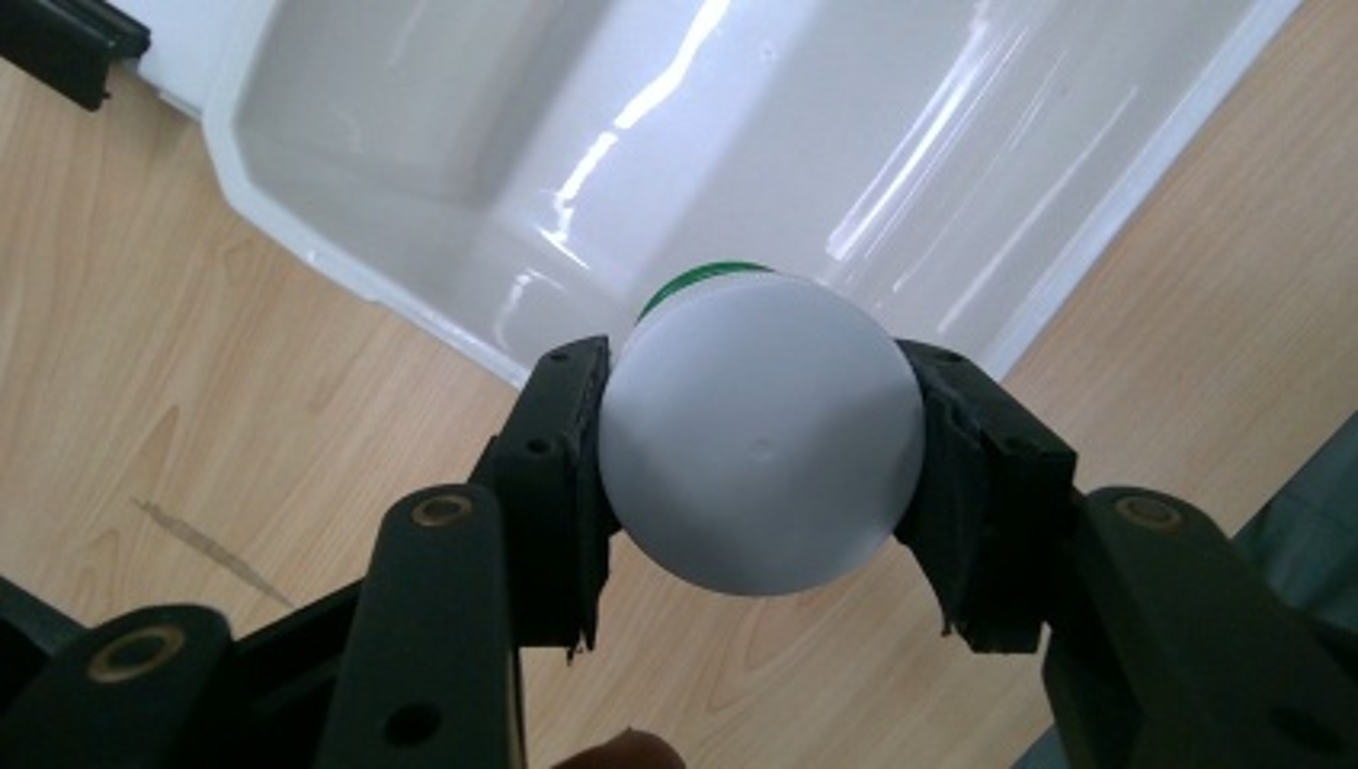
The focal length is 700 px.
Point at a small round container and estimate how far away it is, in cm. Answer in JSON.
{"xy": [760, 414], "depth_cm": 8.8}
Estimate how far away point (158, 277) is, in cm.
29.2
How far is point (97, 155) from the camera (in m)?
0.282
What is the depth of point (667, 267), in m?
0.274
